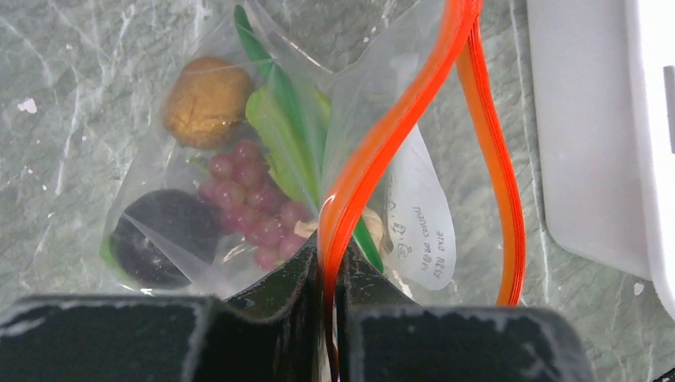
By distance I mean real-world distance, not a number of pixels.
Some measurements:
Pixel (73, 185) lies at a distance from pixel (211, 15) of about 166 millimeters.
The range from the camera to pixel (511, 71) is 299 millimeters.
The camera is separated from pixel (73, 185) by 281 millimeters.
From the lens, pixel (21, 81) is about 280 millimeters away.
